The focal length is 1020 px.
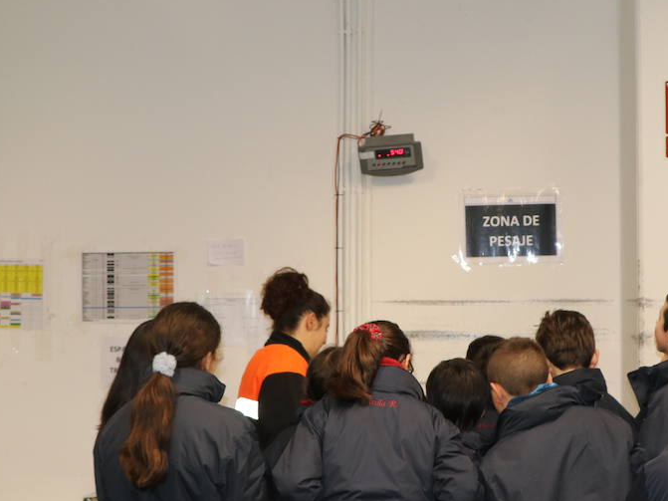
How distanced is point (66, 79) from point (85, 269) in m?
0.85

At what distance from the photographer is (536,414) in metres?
2.78

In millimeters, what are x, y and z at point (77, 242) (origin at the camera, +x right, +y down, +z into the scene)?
(-1123, -33, 4680)

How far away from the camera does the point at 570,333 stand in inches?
122

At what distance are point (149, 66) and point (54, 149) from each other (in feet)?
1.85

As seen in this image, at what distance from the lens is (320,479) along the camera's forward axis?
2751 mm

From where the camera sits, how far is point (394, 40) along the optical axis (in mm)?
4526

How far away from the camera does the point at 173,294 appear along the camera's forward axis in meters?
4.60

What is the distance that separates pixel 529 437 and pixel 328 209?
6.50 feet

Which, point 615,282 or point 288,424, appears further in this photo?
point 615,282

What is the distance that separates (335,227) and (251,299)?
48 cm

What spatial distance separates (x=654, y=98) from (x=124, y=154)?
230 cm

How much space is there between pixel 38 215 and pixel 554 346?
8.47 feet

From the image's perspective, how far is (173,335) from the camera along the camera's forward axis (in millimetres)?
2878

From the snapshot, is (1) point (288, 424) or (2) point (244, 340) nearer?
(1) point (288, 424)

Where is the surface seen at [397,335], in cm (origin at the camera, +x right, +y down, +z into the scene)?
(19, 25, 297)

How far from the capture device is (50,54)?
4746 millimetres

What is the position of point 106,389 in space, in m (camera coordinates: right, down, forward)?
(-0.99, 0.62, 4.63)

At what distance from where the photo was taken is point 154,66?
4.68 meters

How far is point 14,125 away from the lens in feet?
15.6
